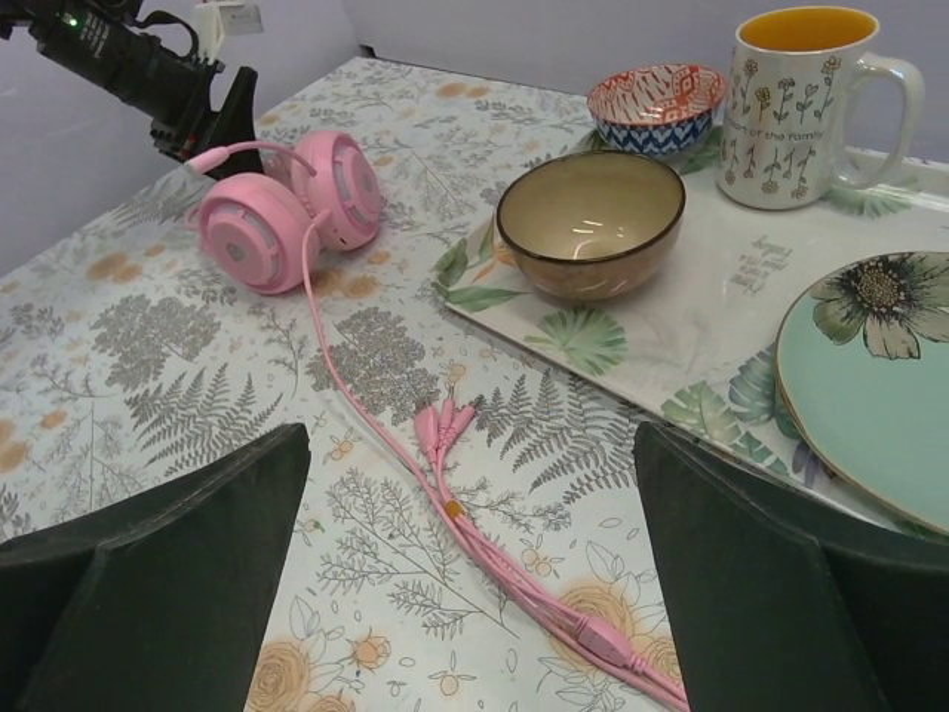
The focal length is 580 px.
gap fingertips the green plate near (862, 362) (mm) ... 302
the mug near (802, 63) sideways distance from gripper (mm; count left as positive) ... -211
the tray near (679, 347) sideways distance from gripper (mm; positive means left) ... -138
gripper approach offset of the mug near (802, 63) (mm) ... 306
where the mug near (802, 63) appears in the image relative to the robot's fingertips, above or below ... above
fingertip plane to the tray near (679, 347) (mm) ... 177
